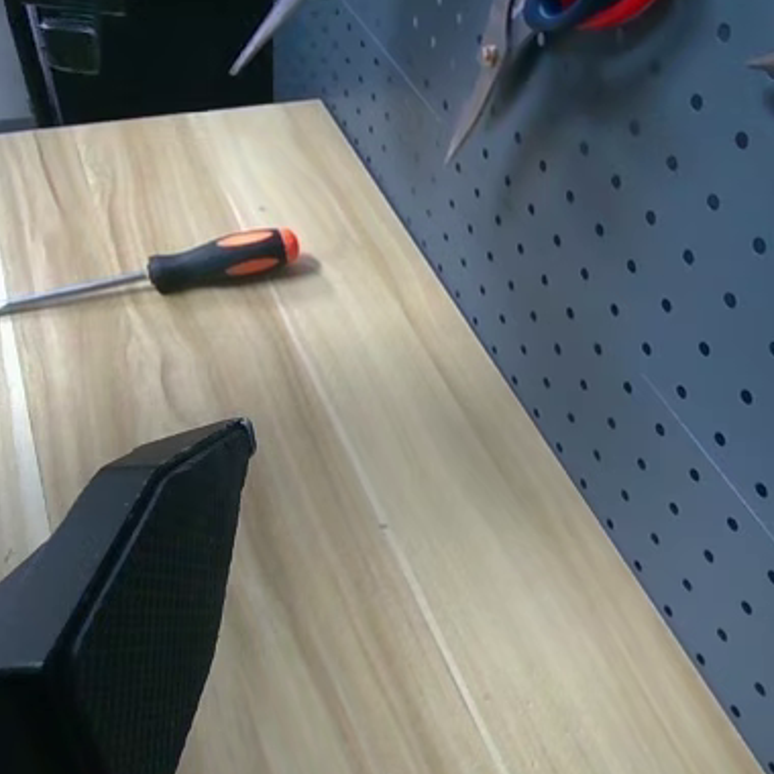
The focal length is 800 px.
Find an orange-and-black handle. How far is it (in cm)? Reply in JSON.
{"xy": [245, 255], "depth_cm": 44.9}
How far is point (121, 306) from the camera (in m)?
0.432
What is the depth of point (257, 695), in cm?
30.1
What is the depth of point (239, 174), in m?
0.529
